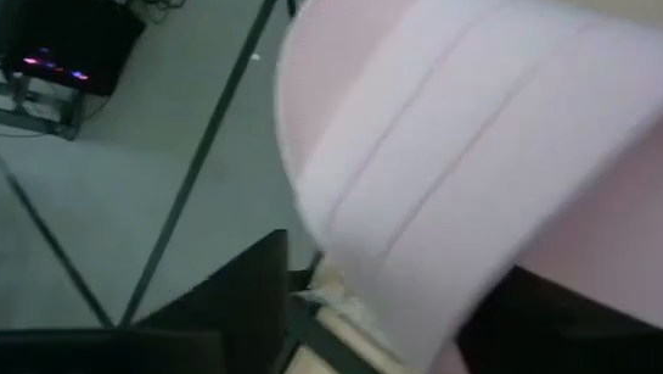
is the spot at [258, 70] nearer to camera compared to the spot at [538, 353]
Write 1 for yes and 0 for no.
0

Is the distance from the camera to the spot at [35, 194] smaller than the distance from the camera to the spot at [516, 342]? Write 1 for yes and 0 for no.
0

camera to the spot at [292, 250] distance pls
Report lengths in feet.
4.6

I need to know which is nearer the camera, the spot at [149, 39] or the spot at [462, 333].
spot at [462, 333]

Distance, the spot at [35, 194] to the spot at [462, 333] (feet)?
9.8

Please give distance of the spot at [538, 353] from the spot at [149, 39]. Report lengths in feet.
7.5

